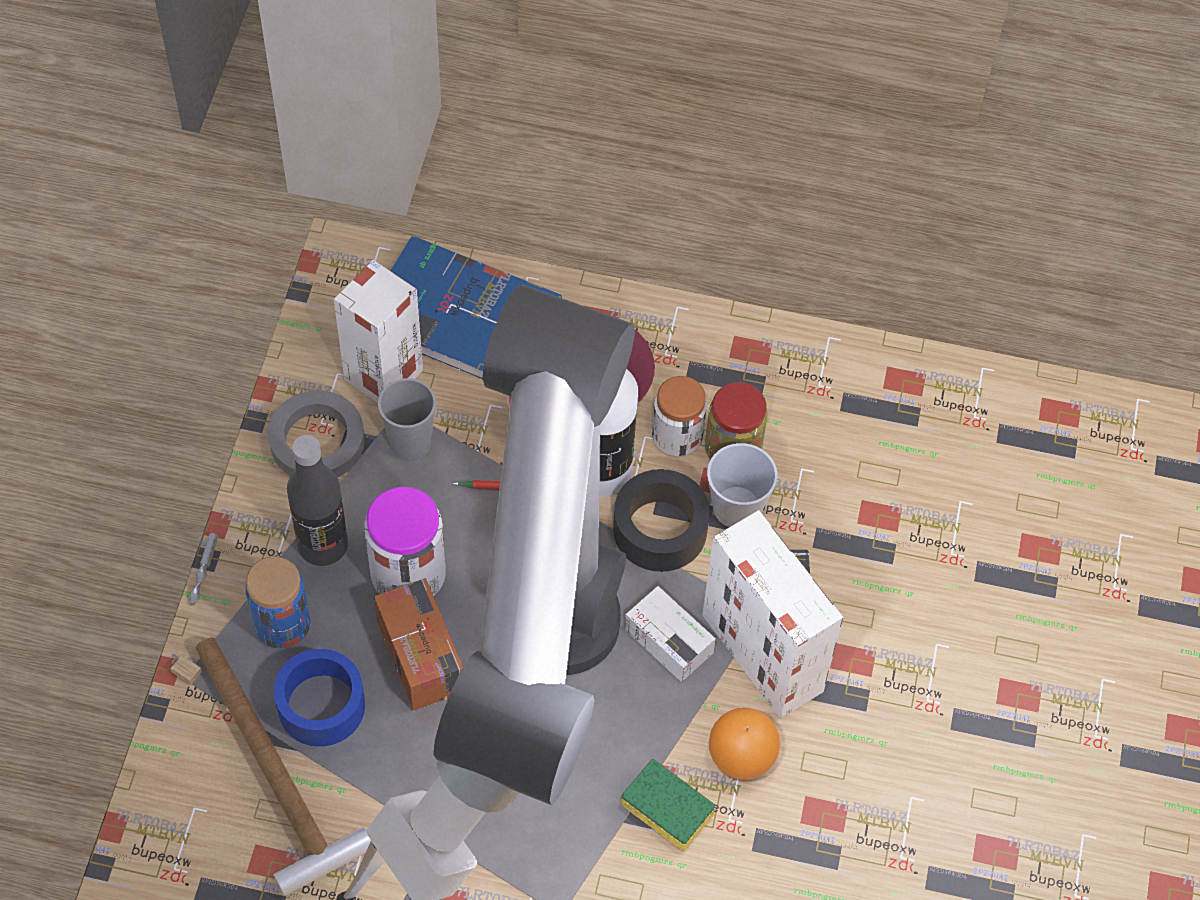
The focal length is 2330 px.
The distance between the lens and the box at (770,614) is 2.52 m.
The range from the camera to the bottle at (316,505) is 2.62 m.
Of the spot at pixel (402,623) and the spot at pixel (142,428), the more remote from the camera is the spot at pixel (142,428).
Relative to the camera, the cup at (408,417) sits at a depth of 2.82 m.
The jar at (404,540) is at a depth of 2.61 m.
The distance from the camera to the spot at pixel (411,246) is 2.95 m.
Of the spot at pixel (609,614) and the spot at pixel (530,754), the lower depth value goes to the spot at pixel (530,754).
